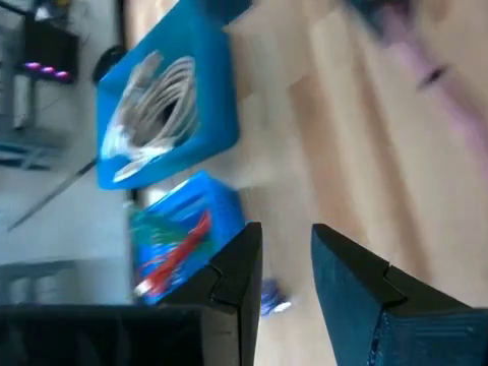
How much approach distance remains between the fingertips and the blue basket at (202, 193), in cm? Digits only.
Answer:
25.3
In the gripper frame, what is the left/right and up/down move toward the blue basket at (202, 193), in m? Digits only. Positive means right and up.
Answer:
-0.071, -0.080
